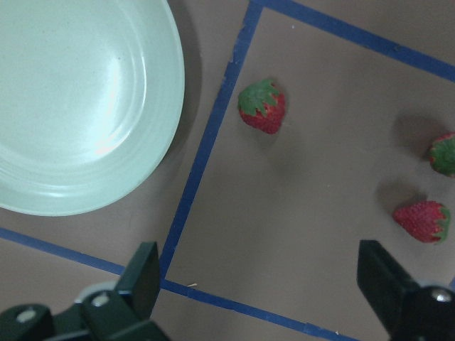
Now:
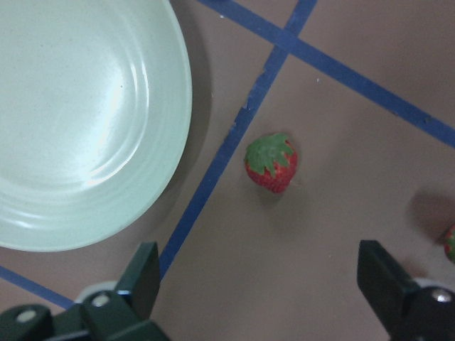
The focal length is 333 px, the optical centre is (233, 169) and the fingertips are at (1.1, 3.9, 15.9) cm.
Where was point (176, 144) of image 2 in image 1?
[176, 103]
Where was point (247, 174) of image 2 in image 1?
[242, 119]
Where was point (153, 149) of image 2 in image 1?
[156, 110]
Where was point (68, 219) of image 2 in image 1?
[91, 185]
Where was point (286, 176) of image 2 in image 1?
[276, 115]
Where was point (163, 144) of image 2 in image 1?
[164, 104]
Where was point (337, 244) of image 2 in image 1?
[332, 174]
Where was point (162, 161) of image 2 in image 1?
[165, 120]
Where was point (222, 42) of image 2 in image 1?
[202, 5]
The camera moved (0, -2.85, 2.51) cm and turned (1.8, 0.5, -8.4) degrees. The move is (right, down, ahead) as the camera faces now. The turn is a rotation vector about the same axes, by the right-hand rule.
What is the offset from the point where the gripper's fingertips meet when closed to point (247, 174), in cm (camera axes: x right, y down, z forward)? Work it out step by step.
In image 1: (242, 119)
Lens distortion: small
With the camera's turn undone = (242, 119) rotated by (-1.8, -0.5, 8.4) degrees = (245, 131)
Parallax in y = 131 − 174 = -43 px
Pixels from centre = 131 − 169 = -38 px
Depth = (focal length × move down − pixels from centre × move ahead) ÷ parallax = (333 × (-2.85) − (-38) × 2.51) ÷ (-43) = (-949.05 − (-95.38)) ÷ (-43) = -853.67 ÷ (-43) = 19.9 cm
Right of the camera = (x − centre x) × depth ÷ focal length = (247 − 233) × 19.9 ÷ 333 = 0.8 cm
Down from the camera = (y − centre y) × depth ÷ focal length = (174 − 169) × 19.9 ÷ 333 = 0.3 cm
From the fingertips = (right, down, depth) − fingertips = (0.8, 0.3, 19.9) − (1.1, 3.9, 15.9) = (-0.3, -3.6, 4.0) cm
Between the fingers? no
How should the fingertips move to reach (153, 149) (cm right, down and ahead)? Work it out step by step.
In image 1: (156, 110)
Lens distortion: small
With the camera's turn undone = (156, 110) rotated by (-1.8, -0.5, 8.4) degrees = (162, 110)
Parallax in y = 110 − 149 = -39 px
Pixels from centre = 110 − 169 = -59 px
Depth = (focal length × move down − pixels from centre × move ahead) ÷ parallax = (333 × (-2.85) − (-59) × 2.51) ÷ (-39) = (-949.05 − (-148.09)) ÷ (-39) = -800.96 ÷ (-39) = 20.5 cm
Right of the camera = (x − centre x) × depth ÷ focal length = (153 − 233) × 20.5 ÷ 333 = -4.9 cm
Down from the camera = (y − centre y) × depth ÷ focal length = (149 − 169) × 20.5 ÷ 333 = -1.2 cm
From the fingertips = (right, down, depth) − fingertips = (-4.9, -1.2, 20.5) − (1.1, 3.9, 15.9) = (-6.0, -5.1, 4.6) cm
Between the fingers? no
